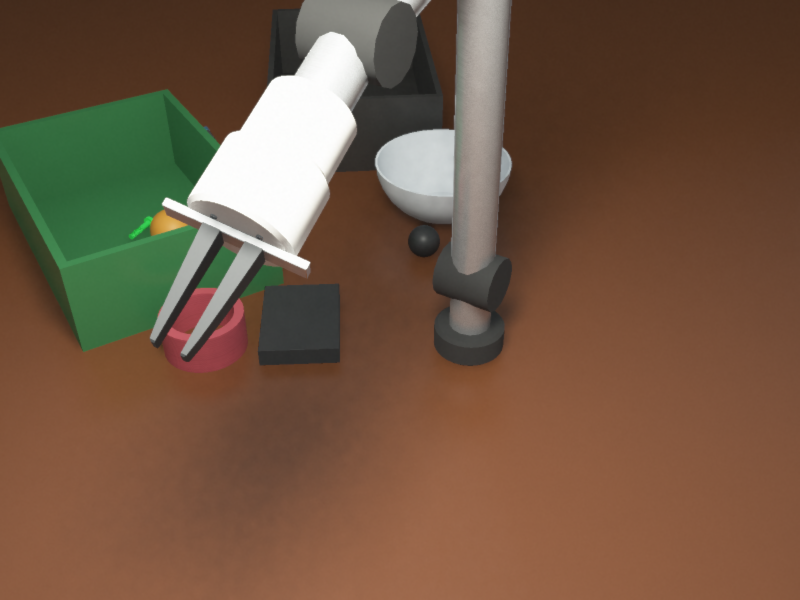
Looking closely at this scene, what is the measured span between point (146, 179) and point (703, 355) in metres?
0.841

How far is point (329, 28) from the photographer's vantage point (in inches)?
25.38

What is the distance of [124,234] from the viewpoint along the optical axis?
1252 mm

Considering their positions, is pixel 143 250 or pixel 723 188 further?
pixel 723 188

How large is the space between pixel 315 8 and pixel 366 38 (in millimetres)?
50

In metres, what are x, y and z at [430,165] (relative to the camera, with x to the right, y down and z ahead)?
(0.046, -0.201, 1.352)

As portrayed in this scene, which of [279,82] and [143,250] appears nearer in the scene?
[279,82]

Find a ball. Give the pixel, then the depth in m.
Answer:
[424,241], 1.185 m

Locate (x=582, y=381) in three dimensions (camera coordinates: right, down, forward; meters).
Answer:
(0.206, 0.092, 1.021)

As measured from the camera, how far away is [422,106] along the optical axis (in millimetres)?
1339

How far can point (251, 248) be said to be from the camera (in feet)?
1.936

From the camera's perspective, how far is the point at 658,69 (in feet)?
5.575

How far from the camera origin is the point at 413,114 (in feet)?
4.416

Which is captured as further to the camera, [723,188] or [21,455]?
[723,188]

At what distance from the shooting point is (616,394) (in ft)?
3.296

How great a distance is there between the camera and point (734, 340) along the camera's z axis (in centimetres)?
107.8

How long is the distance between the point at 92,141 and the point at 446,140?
0.520 m

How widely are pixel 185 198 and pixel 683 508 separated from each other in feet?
2.695
